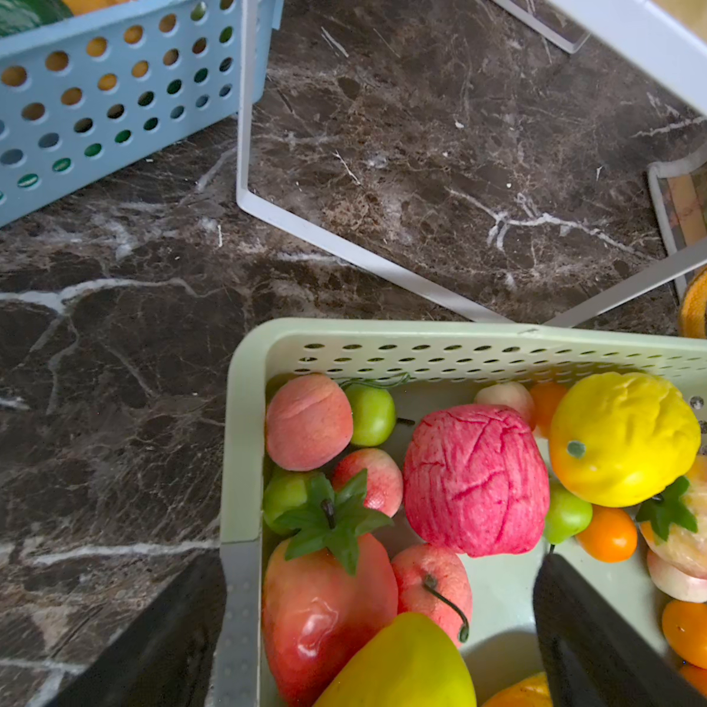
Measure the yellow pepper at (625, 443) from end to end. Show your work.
Real span ~ 5.5 cm
Endpoints: (625, 373), (625, 506)
Span in the image = 506 - 373 = 133 px
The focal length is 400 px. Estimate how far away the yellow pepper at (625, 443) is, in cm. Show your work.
Depth = focal length * real span / span in the image = 400 * 5.5 / 133 = 16.5 cm
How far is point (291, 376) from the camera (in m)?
0.175
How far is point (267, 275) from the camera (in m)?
0.223
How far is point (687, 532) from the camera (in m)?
0.200
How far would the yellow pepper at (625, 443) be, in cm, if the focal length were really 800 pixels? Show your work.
Depth = focal length * real span / span in the image = 800 * 5.5 / 133 = 33.1 cm
